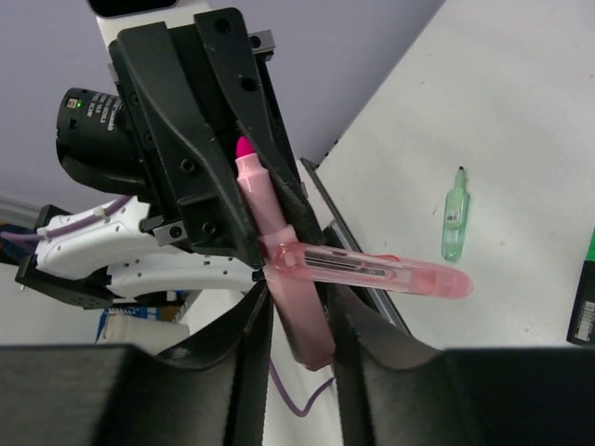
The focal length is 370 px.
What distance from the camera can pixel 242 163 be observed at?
0.384 ft

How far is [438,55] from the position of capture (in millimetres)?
538

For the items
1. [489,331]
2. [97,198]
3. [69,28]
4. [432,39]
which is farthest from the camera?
[97,198]

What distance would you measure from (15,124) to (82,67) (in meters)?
0.14

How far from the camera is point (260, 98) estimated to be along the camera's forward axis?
0.482 ft

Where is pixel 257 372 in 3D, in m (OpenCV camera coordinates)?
(-0.012, 0.035, 0.090)

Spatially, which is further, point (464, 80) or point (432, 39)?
point (432, 39)

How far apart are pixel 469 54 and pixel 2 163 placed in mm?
718

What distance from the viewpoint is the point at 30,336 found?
2.18m

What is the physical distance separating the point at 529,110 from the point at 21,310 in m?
2.81

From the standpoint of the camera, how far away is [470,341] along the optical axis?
0.38 m

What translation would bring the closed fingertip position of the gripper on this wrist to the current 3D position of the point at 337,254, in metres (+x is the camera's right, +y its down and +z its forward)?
(0.012, -0.010, -0.030)

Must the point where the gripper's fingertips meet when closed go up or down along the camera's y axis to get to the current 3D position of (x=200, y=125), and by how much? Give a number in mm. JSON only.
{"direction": "up", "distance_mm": 55}

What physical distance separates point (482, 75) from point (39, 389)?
0.55 metres

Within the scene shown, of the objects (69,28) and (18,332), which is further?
(18,332)

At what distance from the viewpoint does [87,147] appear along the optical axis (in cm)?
21.7

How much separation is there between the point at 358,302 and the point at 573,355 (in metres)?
0.08

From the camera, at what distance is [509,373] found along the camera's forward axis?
0.03 metres

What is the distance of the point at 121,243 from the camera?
35.1 cm

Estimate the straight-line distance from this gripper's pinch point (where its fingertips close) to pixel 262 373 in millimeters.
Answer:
56

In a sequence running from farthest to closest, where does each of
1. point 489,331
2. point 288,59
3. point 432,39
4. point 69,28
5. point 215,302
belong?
point 215,302, point 288,59, point 432,39, point 69,28, point 489,331

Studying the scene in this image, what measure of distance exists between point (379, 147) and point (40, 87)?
1.660 feet

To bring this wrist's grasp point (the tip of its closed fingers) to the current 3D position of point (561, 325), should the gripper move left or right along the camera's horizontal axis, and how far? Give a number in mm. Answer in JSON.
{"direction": "right", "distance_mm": 233}

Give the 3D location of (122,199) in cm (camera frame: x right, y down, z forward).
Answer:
(-17.3, -2.8, 34.4)

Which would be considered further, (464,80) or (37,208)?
(37,208)

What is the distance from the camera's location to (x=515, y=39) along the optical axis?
0.45 meters

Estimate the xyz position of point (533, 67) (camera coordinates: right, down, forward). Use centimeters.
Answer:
(26.5, -18.7, 41.9)
